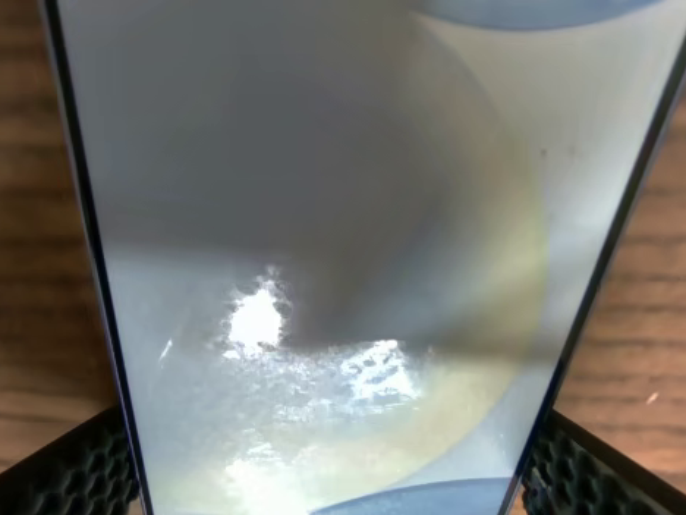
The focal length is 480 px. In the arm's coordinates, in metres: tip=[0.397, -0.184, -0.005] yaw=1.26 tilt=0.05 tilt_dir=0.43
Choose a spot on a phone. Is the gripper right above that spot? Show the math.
Phone: at (362, 162)
Where the gripper would land: (311, 433)
Offset right in the image ≈ 0.006 m
Offset up in the image ≈ 0.057 m
Image right, in the arm's axes = (cos(yaw), sin(yaw)) = (cos(1.26), sin(1.26)) = (0.306, 0.952)
Image up, in the arm's axes = (-sin(yaw), cos(yaw)) = (-0.952, 0.306)
Move = offset right × image right + offset up × image up = 0.006 × (0.306, 0.952) + 0.057 × (-0.952, 0.306) = (-0.052, 0.023) m
New position = tip + move = (0.397, -0.184) + (-0.052, 0.023) = (0.345, -0.161) m
Distance to move = √((-0.052)² + 0.023²) = 0.057 m
Lined up (within 0.02 m)? 0.057 ≥ 0.02, so no
